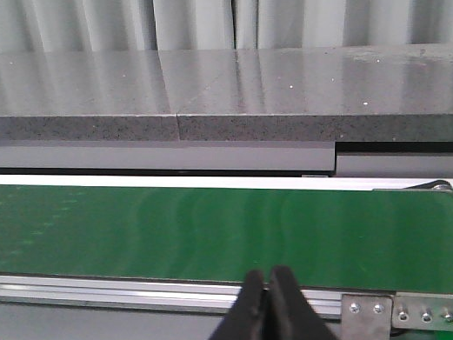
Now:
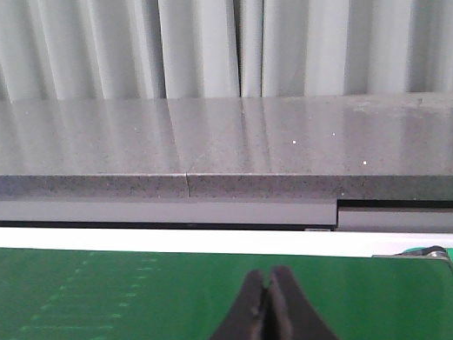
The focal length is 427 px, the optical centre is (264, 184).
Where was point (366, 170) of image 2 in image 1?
[367, 110]
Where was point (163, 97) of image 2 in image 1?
[154, 49]
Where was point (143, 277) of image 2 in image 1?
[128, 210]
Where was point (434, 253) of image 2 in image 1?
[438, 186]
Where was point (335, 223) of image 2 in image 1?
[333, 168]
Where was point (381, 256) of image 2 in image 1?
[382, 190]
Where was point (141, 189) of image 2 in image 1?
[129, 131]
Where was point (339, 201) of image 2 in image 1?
[338, 144]
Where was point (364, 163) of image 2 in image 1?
[365, 103]
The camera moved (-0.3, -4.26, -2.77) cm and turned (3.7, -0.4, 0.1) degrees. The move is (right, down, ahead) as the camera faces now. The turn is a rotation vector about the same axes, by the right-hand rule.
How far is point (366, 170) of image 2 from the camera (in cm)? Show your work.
Match in image 1: (367, 110)
Lens distortion: small
With the camera's turn undone = (367, 110) rotated by (-3.7, 0.4, -0.1) degrees = (369, 138)
Shift in y = 138 - 170 = -32 px
Pixels from centre = 138 - 184 = -46 px
Depth = (focal length × move down - pixels from centre × move ahead) / shift = (427 × (-4.26) - (-46) × (-2.77)) / (-32) = (-1819.02 - 127.42) / (-32) = -1946.44 / (-32) = 60.8 cm
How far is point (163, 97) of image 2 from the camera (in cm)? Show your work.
Match in image 1: (154, 49)
Lens distortion: small
With the camera's turn undone = (154, 49) rotated by (-3.7, 0.4, -0.1) degrees = (159, 79)
Shift in y = 79 - 97 = -18 px
Pixels from centre = 79 - 184 = -105 px
Depth = (focal length × move down - pixels from centre × move ahead) / shift = (427 × (-4.26) - (-105) × (-2.77)) / (-18) = (-1819.02 - 290.85) / (-18) = -2109.87 / (-18) = 117.2 cm
